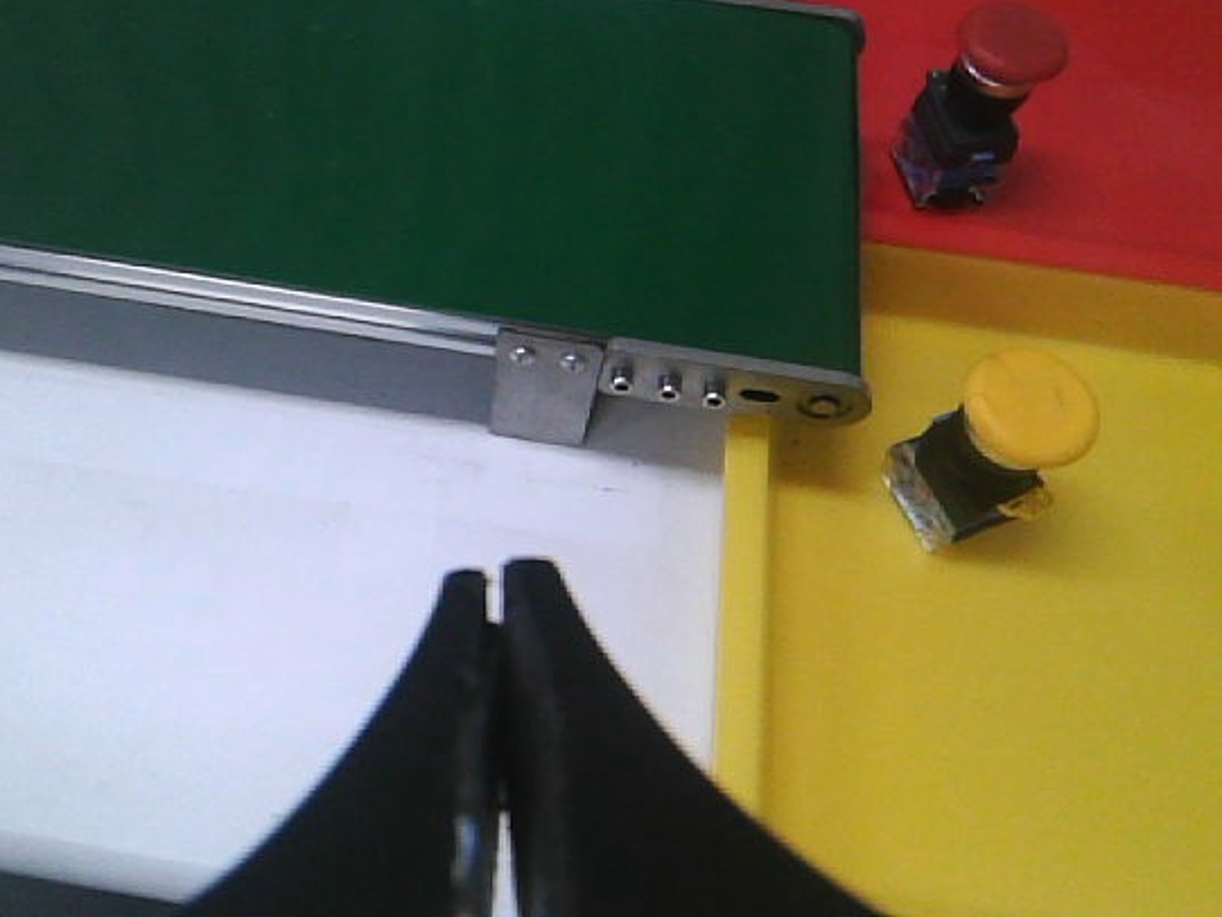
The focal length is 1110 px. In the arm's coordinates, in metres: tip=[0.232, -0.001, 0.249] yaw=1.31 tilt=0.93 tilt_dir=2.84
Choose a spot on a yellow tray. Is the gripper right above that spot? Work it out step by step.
Yellow tray: pixel (979, 726)
Where the gripper would land: (480, 915)
Offset right in the image ≈ 0.156 m
Offset up in the image ≈ 0.052 m
Image right, in the arm's axes = (cos(yaw), sin(yaw)) = (cos(1.31), sin(1.31)) = (0.258, 0.966)
Image up, in the arm's axes = (-sin(yaw), cos(yaw)) = (-0.966, 0.258)
Move = offset right × image right + offset up × image up = 0.156 × (0.258, 0.966) + 0.052 × (-0.966, 0.258) = (-0.010, 0.164) m
Target = tip + move = (0.232, -0.001) + (-0.010, 0.164) = (0.222, 0.163) m
Length of the move = √((-0.010)² + 0.164²) = 0.164 m
Lined up (within 0.02 m)? 0.164 ≥ 0.02, so no
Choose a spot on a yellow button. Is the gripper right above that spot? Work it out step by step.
Yellow button: pixel (1028, 407)
Where the gripper would land: (480, 915)
Offset right in the image ≈ 0.159 m
Offset up in the image ≈ 0.123 m
Image right, in the arm's axes = (cos(yaw), sin(yaw)) = (cos(1.31), sin(1.31)) = (0.258, 0.966)
Image up, in the arm's axes = (-sin(yaw), cos(yaw)) = (-0.966, 0.258)
Move = offset right × image right + offset up × image up = 0.159 × (0.258, 0.966) + 0.123 × (-0.966, 0.258) = (-0.078, 0.185) m
Target = tip + move = (0.232, -0.001) + (-0.078, 0.185) = (0.154, 0.184) m
Length of the move = √((-0.078)² + 0.185²) = 0.201 m
Lined up (within 0.02 m)? 0.201 ≥ 0.02, so no
